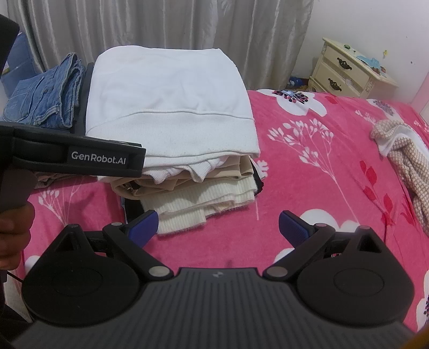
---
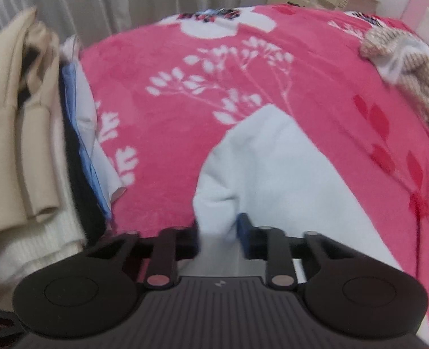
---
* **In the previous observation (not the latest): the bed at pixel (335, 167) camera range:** 40 cm
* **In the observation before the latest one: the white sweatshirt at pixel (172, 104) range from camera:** 21 cm
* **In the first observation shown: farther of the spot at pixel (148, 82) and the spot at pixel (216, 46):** The spot at pixel (216, 46)
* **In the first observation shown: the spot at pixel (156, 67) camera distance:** 25 cm
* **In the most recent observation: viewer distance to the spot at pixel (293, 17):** 33 cm
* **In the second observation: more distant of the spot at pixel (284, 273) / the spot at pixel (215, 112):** The spot at pixel (215, 112)
